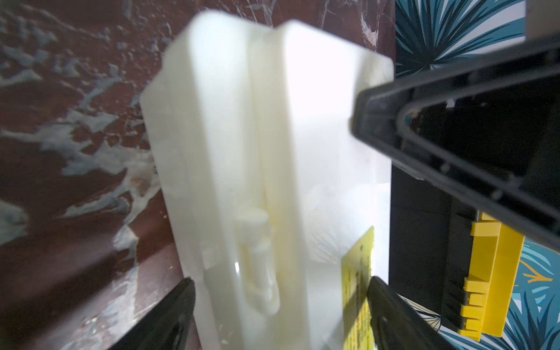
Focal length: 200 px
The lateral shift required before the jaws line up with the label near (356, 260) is 3.2 centimeters to the right.
